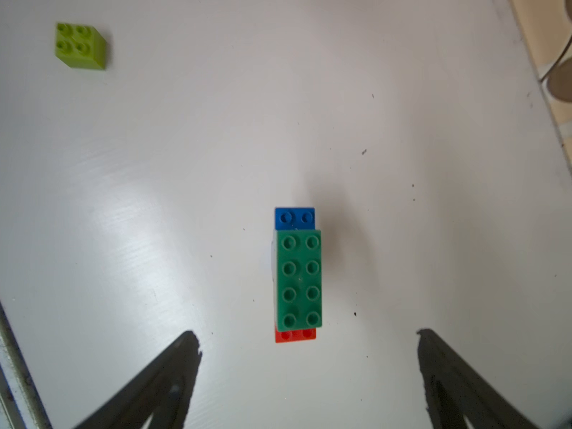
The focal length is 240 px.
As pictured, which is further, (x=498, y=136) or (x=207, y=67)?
(x=498, y=136)

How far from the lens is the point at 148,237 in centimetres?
26.3

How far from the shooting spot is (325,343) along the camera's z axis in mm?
282

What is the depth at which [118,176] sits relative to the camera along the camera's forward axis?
0.26 metres

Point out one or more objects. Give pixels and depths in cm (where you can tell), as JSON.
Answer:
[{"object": "red brick", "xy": [295, 335]}, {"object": "green brick", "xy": [299, 279], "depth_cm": 15.1}, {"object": "blue brick", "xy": [294, 217], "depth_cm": 16.4}]

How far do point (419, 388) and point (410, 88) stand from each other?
359 millimetres

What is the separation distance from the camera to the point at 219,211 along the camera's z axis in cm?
27.2

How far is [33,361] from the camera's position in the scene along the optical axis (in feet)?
0.81

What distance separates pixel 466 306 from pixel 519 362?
113mm

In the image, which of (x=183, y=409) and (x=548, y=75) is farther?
(x=548, y=75)

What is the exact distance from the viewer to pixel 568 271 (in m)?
0.33

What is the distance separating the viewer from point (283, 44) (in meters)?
0.28

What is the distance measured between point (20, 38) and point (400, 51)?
16.46 inches

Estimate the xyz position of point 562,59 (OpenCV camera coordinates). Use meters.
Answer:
(0.369, -0.194, 0.295)

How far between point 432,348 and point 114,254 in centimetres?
28.8

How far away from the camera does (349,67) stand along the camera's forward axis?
0.966ft

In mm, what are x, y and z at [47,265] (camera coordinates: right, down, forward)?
(-233, 47, 252)

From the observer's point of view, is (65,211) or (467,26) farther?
(467,26)
